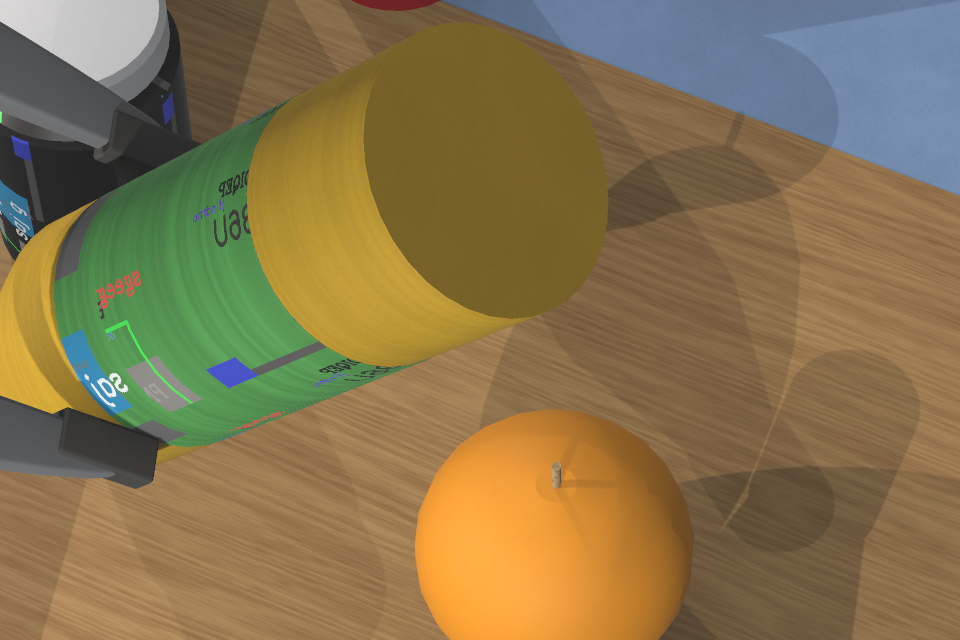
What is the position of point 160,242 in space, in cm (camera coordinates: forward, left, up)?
(69.8, 6.6, 1.6)

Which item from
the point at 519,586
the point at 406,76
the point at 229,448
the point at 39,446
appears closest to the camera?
the point at 406,76

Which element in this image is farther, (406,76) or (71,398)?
(71,398)

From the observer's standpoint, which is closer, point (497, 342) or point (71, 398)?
point (71, 398)

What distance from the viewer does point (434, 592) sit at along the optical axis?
3.100ft

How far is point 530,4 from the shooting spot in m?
1.11

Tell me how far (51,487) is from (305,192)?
377 millimetres

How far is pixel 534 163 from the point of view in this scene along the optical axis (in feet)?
2.19

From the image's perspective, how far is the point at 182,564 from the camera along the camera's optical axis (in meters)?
1.00

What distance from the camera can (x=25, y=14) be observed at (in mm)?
974

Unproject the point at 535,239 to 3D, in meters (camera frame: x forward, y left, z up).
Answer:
(0.664, -0.011, 0.016)

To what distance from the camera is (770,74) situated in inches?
43.12

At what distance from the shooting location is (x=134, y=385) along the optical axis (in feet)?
2.36

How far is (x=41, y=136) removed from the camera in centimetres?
97.5

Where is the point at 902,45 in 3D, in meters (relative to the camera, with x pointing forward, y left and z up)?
(1.101, -0.137, 0.089)

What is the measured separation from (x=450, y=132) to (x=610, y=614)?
299mm

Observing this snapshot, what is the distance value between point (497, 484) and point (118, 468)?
0.22 metres

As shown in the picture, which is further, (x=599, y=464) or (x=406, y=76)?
(x=599, y=464)

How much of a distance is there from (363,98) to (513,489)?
0.978 feet

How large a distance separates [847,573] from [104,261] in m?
0.35

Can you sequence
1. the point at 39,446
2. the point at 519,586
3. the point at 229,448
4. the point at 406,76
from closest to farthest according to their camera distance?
the point at 406,76 < the point at 39,446 < the point at 519,586 < the point at 229,448

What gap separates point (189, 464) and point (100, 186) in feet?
0.29

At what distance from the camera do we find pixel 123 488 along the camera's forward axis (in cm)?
101.4
